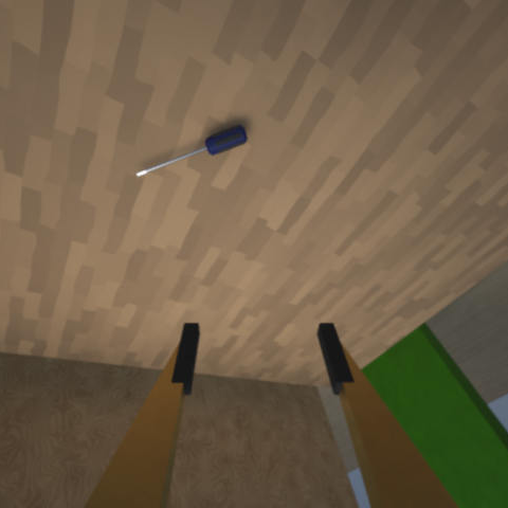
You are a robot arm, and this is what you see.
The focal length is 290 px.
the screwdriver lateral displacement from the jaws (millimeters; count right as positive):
-39
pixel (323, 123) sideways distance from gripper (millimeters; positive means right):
80
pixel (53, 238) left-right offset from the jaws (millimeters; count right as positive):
-238
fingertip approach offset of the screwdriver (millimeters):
197
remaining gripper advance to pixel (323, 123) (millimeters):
232
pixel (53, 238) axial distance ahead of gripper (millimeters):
200
